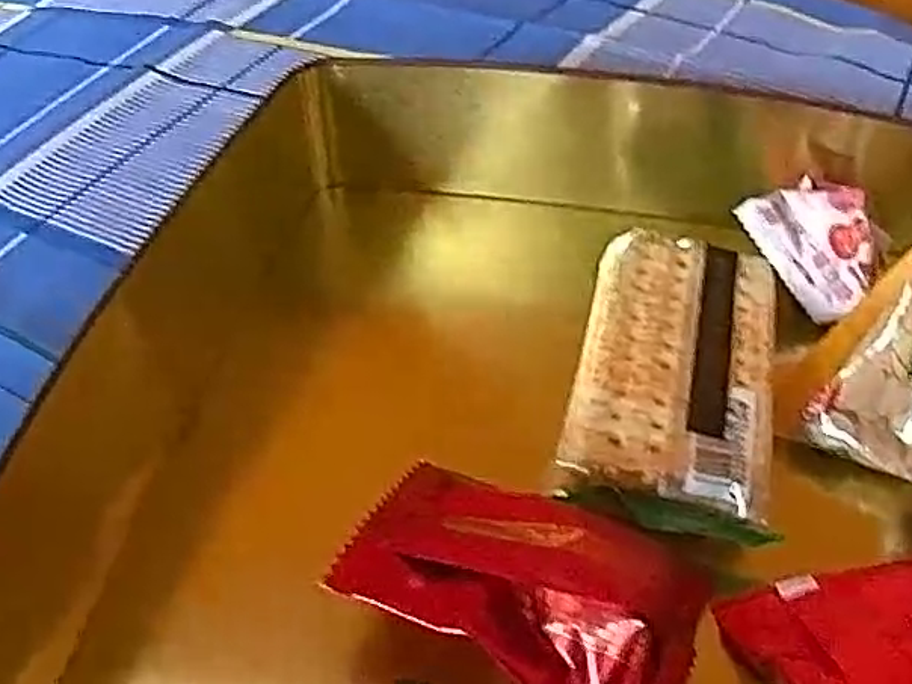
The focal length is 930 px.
What's the span of the red packet located at <583, 609> along its longest direction? Tell me briefly.

My estimate is 75mm.

what is distance between the red packet located at <583, 609> and the blue checked cloth located at <38, 85>
Tell me briefly.

393mm or so.

which one closer to camera, the red packet located at <583, 609> or the blue checked cloth? Tell me briefly.

The red packet, I think.

